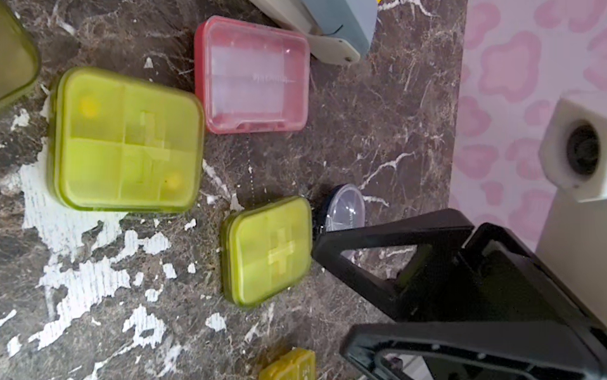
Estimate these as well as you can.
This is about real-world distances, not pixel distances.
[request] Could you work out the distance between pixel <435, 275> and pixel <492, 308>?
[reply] about 3.4 centimeters
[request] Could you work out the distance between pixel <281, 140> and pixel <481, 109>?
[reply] about 50.1 centimeters
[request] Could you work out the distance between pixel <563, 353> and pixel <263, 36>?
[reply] about 23.8 centimeters
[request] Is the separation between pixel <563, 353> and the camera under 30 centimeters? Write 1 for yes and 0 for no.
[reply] 1
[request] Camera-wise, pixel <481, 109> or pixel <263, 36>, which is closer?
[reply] pixel <263, 36>
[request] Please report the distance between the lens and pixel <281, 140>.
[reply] about 37.4 centimeters
